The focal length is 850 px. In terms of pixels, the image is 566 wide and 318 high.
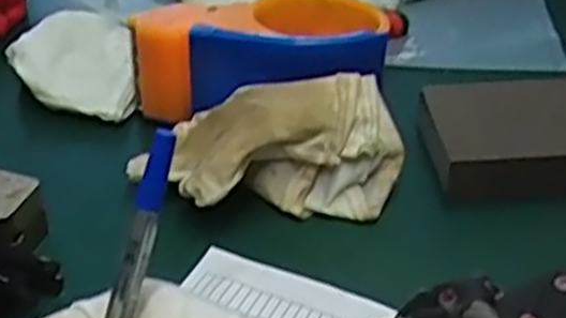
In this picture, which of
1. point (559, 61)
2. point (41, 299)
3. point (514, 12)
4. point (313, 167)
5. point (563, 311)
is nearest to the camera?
point (563, 311)

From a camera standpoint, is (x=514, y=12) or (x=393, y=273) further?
(x=514, y=12)

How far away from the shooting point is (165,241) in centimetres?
39.1

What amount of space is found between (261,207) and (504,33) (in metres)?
0.25

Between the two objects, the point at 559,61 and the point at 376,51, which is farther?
the point at 559,61

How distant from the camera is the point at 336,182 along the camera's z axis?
41.5 centimetres

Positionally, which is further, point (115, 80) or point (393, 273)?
point (115, 80)

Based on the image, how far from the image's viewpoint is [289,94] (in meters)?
0.41

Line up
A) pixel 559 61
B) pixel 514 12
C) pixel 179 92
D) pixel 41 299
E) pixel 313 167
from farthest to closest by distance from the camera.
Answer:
pixel 514 12
pixel 559 61
pixel 179 92
pixel 313 167
pixel 41 299

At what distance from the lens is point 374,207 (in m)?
0.41

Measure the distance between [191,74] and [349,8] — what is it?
107mm

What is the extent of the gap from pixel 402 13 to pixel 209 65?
0.18 m

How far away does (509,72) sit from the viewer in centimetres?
53.0

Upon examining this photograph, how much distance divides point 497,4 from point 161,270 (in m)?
0.34

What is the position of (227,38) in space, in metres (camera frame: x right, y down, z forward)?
(-0.029, -0.063, 0.440)

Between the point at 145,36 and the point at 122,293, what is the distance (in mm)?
222

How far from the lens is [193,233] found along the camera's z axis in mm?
392

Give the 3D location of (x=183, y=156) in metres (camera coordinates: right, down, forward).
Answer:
(-0.049, -0.001, 0.416)

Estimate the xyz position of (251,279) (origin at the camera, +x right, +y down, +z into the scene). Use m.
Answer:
(-0.014, 0.053, 0.376)

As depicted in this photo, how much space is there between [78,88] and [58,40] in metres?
0.04

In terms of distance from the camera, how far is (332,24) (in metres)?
0.50

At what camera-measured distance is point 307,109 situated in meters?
0.40

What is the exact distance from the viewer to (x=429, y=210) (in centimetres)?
42.0
